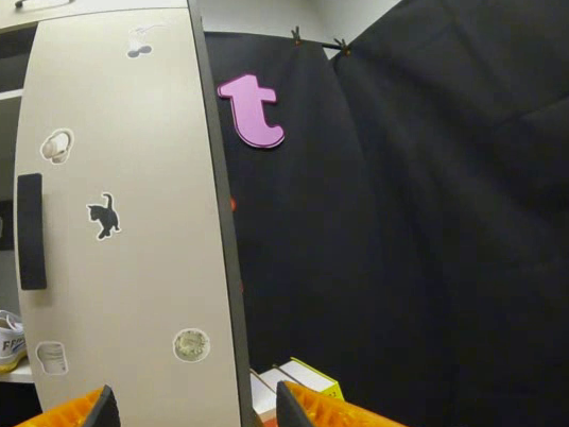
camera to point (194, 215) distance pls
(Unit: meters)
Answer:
roughly 0.393 meters
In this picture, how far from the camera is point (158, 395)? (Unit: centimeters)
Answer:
roughly 33.5 centimeters
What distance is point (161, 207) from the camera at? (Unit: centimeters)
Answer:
roughly 38.0 centimeters
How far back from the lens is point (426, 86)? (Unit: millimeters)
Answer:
roughly 829 millimeters
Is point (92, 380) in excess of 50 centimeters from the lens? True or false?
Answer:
false
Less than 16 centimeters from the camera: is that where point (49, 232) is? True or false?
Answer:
false
